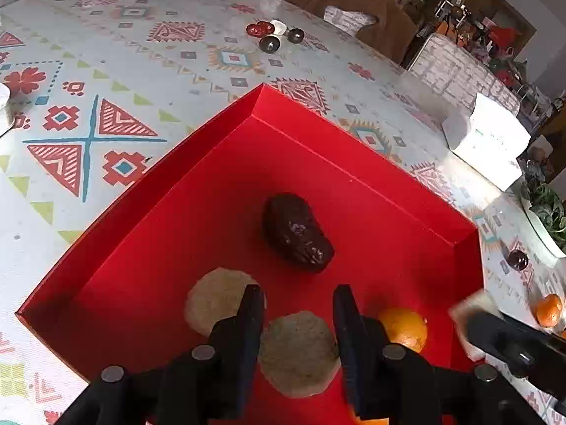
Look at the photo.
[request] Counting pixel rows from the top of the image, which of the beige round chunk or the dark date has the higher row index?
[reply] the beige round chunk
[request] If this scene were split into depth-ordered layers for compositing, would the layer for the dark date sit above the layer for the beige round chunk?
[reply] no
[request] If the lens is focused on the beige round chunk, should I tell the photographer to turn the focus farther or nearer to sharpen the dark date?
[reply] farther
